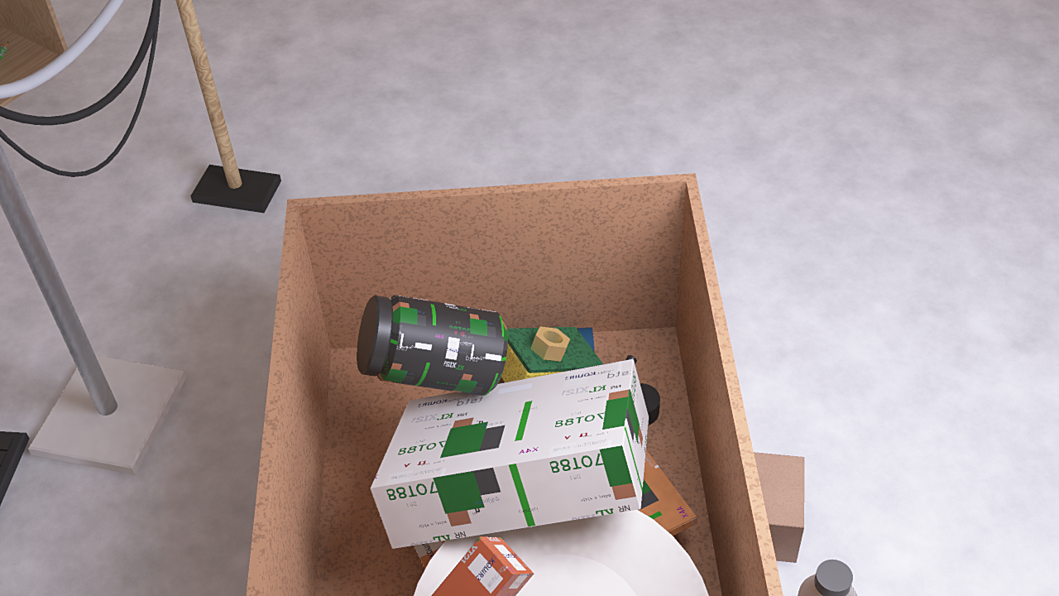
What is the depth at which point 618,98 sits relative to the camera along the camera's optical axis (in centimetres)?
168.8

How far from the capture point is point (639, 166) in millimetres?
1598

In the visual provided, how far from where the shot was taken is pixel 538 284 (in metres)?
1.355

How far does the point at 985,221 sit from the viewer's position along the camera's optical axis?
1513 millimetres

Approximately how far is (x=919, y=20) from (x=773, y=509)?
0.882m

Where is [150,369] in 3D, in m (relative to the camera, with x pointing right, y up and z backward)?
(-0.407, -0.077, -1.389)

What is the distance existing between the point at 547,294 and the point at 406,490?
0.348 metres

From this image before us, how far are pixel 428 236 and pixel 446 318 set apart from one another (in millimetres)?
166

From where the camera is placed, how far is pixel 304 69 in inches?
69.06

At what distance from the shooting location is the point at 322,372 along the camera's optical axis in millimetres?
1340

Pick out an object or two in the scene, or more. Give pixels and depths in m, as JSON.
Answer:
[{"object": "box", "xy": [515, 456], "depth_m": 1.074}, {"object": "nut", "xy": [550, 343], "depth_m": 1.252}]

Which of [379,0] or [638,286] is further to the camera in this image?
[379,0]

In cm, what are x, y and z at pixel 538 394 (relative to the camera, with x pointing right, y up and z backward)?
(0.8, -8.7, -116.9)

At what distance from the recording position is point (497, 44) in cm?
177.5

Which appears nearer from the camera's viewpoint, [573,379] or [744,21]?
[573,379]

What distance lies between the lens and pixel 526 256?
4.339ft

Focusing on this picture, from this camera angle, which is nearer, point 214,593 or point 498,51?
point 214,593

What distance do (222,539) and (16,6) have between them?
90.6 cm
